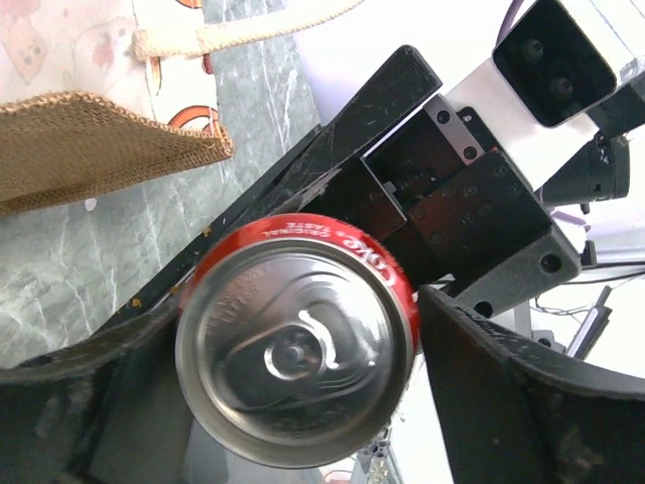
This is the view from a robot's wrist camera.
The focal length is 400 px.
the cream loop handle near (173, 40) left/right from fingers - 62mm left
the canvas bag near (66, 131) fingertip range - 100mm
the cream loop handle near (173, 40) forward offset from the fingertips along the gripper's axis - 81mm
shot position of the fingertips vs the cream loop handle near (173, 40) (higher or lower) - lower
